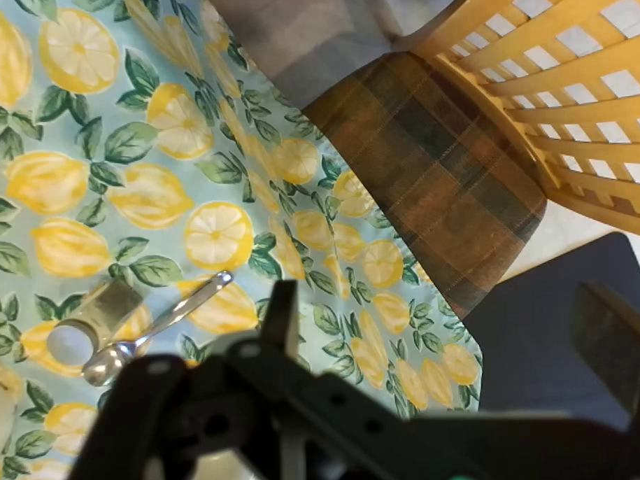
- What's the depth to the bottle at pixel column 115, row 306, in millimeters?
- 525 mm
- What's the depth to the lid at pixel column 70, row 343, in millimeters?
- 471 mm
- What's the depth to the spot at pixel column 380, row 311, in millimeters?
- 798 mm
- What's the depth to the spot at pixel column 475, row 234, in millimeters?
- 826 mm
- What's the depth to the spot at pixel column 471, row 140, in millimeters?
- 784 mm
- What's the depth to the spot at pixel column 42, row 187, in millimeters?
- 536 mm
